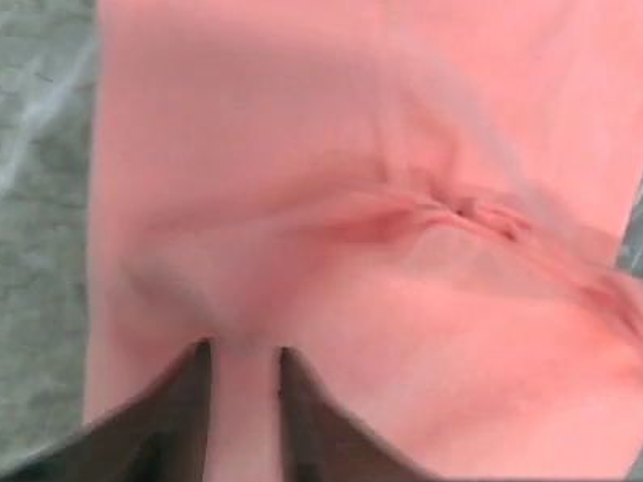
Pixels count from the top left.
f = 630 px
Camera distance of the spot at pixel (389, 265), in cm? 20.4
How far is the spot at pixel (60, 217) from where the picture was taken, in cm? 16.8
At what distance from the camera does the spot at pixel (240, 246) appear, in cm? 18.4
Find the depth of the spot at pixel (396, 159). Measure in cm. 20.4
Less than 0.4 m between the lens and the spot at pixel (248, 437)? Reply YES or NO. YES
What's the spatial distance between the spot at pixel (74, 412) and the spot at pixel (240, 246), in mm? 72
